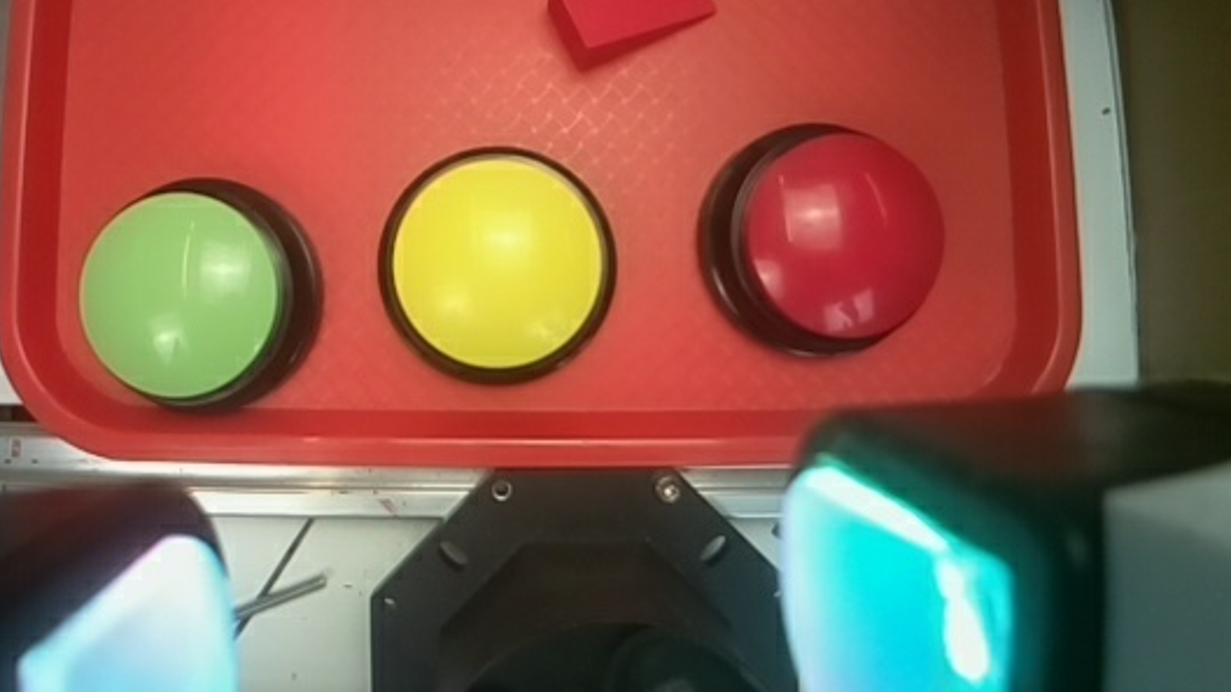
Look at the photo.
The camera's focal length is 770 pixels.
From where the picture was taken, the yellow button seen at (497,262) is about twenty-six centimetres away.
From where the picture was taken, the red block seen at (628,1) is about twenty-eight centimetres away.
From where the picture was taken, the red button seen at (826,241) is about twenty-six centimetres away.
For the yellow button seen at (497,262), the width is eight centimetres.
